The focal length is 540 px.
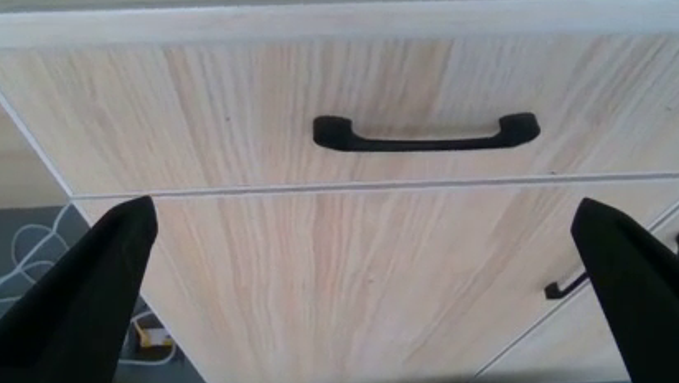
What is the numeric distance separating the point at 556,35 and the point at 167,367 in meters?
0.904

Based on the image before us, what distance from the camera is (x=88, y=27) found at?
237 millimetres

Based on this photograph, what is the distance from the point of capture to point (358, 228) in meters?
0.408

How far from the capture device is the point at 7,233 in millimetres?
1061

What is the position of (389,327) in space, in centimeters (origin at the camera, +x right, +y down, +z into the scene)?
(5.8, 15.5, 61.4)

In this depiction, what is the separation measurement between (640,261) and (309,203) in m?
0.279

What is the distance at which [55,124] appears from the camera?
28.7 centimetres

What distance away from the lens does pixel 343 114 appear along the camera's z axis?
0.299m

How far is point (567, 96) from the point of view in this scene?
0.991 feet

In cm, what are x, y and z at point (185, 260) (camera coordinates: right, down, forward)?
(-12.0, 5.4, 42.8)

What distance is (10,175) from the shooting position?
1.001 m

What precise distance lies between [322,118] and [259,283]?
8.81 inches

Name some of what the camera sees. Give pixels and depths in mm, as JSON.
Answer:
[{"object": "drawer handle", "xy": [426, 144], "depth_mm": 301}]

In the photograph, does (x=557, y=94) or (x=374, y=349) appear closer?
(x=557, y=94)

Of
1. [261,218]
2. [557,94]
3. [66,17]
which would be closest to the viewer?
[66,17]

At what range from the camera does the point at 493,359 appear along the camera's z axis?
0.775m

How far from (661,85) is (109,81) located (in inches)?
11.20

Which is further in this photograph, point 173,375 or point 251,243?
point 173,375
